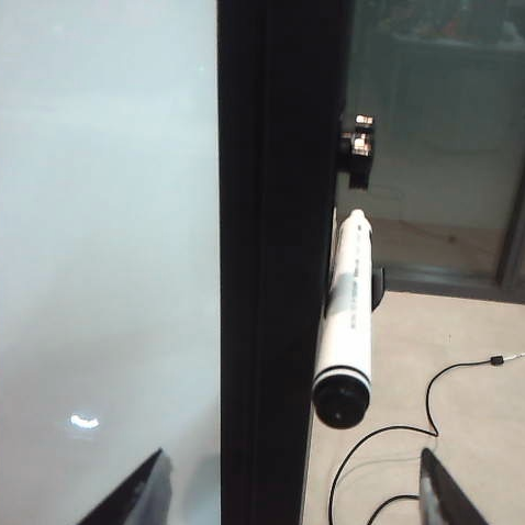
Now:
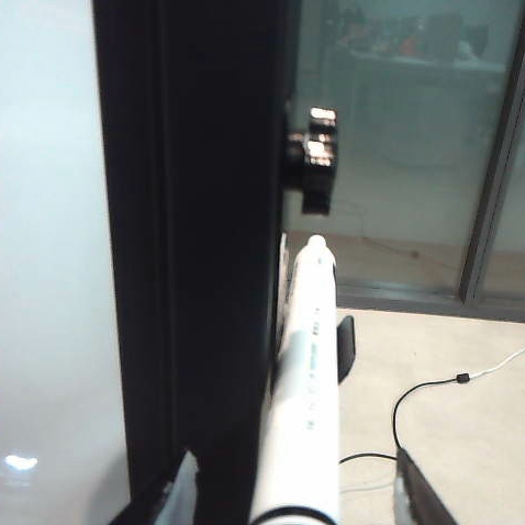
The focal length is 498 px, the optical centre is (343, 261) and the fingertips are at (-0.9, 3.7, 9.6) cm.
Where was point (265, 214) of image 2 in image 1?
[324, 187]
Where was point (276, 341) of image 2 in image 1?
[328, 279]
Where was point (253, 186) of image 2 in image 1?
[317, 167]
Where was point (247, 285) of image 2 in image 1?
[311, 235]
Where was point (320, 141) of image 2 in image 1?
[362, 138]
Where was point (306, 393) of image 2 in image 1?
[349, 310]
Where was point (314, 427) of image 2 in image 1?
[355, 328]
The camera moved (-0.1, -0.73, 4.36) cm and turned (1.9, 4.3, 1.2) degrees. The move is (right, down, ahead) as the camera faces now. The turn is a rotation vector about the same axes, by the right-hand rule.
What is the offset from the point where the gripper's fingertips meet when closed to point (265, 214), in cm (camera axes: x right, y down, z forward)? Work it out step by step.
Same point in image 1: (324, 187)
Lens distortion: small
Corrected for the turn = (324, 187) rotated by (-1.9, -4.3, -1.2) degrees = (285, 204)
Shift in x = 285 - 265 = 20 px
Pixels from centre = 285 - 343 = -58 px
Depth = (focal length * move right - pixels from centre * move ahead) / shift = (498 * (-0.1) - (-58) * 4.36) / 20 = (-49.8 - (-252.88)) / 20 = 203.08 / 20 = 10.2 cm
Right of the camera = (x - centre x) * depth / focal length = (265 - 343) * 10.2 / 498 = -1.6 cm
Down from the camera = (y - centre y) * depth / focal length = (214 - 261) * 10.2 / 498 = -1.0 cm
From the fingertips = (right, down, depth) - fingertips = (-1.6, -1.0, 10.2) - (-0.9, 3.7, 9.6) = (-0.7, -4.7, 0.6) cm
Between the fingers? no
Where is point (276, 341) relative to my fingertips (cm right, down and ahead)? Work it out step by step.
Same point in image 1: (328, 279)
Lens distortion: small
Corrected for the turn = (328, 279) rotated by (-1.9, -4.3, -1.2) degrees = (291, 296)
Shift in y = 296 - 341 = -45 px
Pixels from centre = 296 - 261 = 35 px
Depth = (focal length * move down - pixels from centre * move ahead) / shift = (498 * (-0.73) - 35 * 4.36) / (-45) = (-363.54 - 152.6) / (-45) = -516.14 / (-45) = 11.5 cm
Right of the camera = (x - centre x) * depth / focal length = (276 - 343) * 11.5 / 498 = -1.5 cm
Down from the camera = (y - centre y) * depth / focal length = (341 - 261) * 11.5 / 498 = 1.8 cm
From the fingertips = (right, down, depth) - fingertips = (-1.5, 1.8, 11.5) - (-0.9, 3.7, 9.6) = (-0.6, -1.9, 1.9) cm
Between the fingers? no
